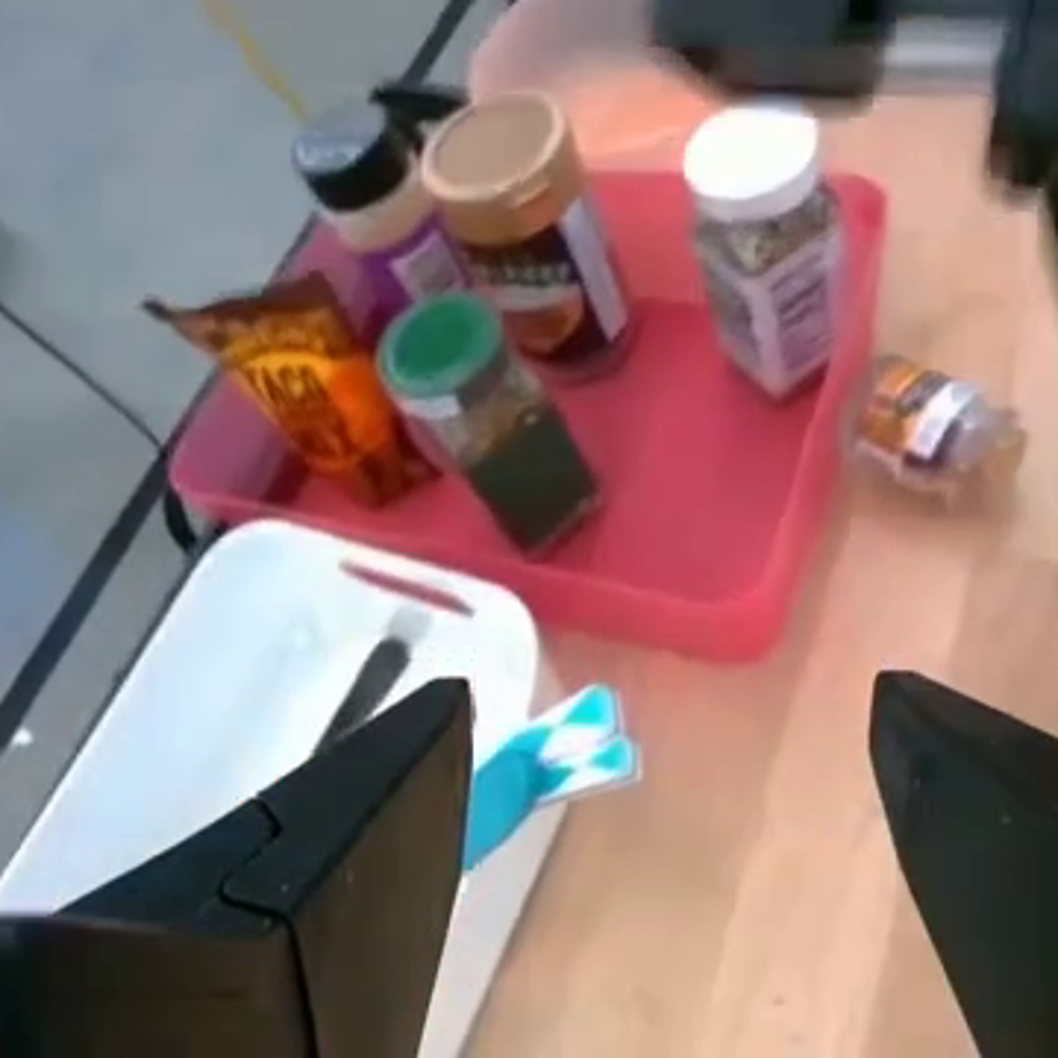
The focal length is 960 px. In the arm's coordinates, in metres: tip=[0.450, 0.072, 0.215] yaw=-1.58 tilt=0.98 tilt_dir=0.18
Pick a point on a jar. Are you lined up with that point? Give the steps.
Jar: at (465, 392)
Where the gripper would land if lowered vertically: (809, 1003)
Offset right in the picture: about -0.077 m
Offset up in the picture: about 0.165 m
Picture right, in the arm's axes = (cos(yaw), sin(yaw)) = (cos(-1.58), sin(-1.58)) = (-0.009, -1.000)
Picture up, in the arm's axes = (-sin(yaw), cos(yaw)) = (1.000, -0.009)
Move = offset right * picture right + offset up * picture up = -0.077 * (-0.009, -1.000) + 0.165 * (1.000, -0.009) = (0.166, 0.076) m
Goal = tip + move = (0.450, 0.072) + (0.166, 0.076) = (0.616, 0.148) m
Distance to move = sqrt(0.166^2 + 0.076^2) = 0.183 m
Lined up (within 0.02 m)? 0.183 >= 0.02, so no
